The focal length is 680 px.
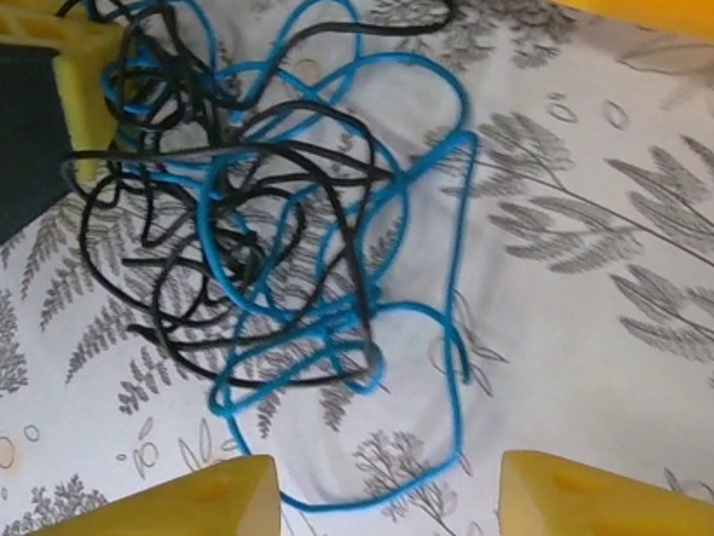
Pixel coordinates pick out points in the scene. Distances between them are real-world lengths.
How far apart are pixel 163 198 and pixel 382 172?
0.062m

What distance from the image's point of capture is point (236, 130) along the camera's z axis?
165 millimetres

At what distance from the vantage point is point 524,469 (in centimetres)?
8.3

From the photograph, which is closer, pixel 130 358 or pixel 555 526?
pixel 555 526

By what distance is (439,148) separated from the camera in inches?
5.58

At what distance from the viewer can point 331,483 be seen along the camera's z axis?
0.506 feet

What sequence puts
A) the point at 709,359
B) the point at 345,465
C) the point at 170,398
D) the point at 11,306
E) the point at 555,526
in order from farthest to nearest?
the point at 11,306, the point at 170,398, the point at 345,465, the point at 709,359, the point at 555,526

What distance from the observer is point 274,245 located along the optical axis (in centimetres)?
15.6

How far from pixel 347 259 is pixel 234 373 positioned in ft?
0.149

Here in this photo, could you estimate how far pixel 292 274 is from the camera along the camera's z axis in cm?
16.0

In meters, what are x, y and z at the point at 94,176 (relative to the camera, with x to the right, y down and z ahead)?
(-0.066, -0.023, 0.170)

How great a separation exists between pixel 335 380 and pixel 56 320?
93 millimetres

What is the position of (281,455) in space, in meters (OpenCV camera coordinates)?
(-0.017, 0.043, 0.161)

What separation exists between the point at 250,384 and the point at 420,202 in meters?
0.060

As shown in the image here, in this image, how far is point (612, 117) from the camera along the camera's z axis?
127mm

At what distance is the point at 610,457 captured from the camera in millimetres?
126

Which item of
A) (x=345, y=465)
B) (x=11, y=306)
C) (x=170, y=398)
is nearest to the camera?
(x=345, y=465)

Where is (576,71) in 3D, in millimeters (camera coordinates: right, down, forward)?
(43, -39, 130)

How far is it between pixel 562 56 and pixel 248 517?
10.3 cm

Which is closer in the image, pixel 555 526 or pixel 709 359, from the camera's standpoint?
pixel 555 526

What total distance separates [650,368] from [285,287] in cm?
8.1

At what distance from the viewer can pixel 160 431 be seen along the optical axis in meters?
0.178
